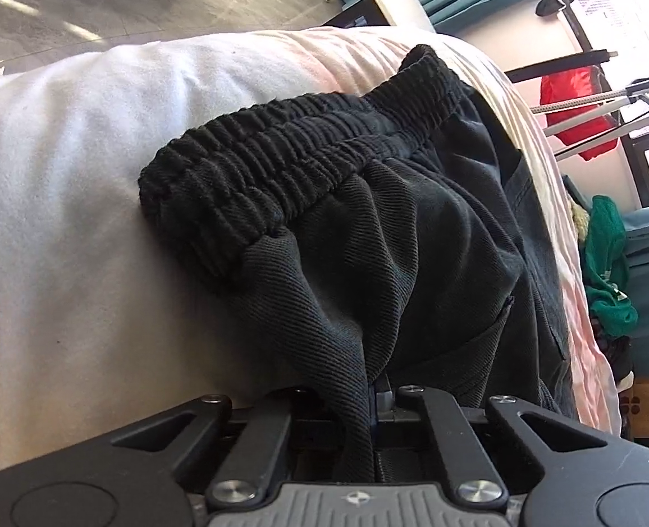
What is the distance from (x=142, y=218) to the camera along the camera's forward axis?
156 mm

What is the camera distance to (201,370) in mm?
158

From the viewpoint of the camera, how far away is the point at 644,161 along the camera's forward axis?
4.957ft

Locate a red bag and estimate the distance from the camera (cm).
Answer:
[567, 85], 117.4 cm

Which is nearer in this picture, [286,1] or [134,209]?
[134,209]

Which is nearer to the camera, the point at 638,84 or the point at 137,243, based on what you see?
the point at 137,243

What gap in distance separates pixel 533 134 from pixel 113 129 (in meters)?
0.688

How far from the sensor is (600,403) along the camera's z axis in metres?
0.737

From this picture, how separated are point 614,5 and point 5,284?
2.284 meters

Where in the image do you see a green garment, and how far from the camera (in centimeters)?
[607, 271], 151.6 centimeters

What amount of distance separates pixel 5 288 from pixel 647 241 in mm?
2107

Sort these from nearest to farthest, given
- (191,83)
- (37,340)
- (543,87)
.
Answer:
(37,340), (191,83), (543,87)

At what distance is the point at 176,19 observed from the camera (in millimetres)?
1066

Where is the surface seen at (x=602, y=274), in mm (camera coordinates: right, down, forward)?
(1190, 43, 1507)

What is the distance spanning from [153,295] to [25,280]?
0.051 metres

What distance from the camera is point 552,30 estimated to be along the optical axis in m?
1.441

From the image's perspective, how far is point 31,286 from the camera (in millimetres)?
120

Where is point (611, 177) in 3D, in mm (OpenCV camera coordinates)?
(1349, -419, 1606)

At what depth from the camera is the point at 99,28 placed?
0.864m

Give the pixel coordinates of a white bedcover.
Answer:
(34, 193)
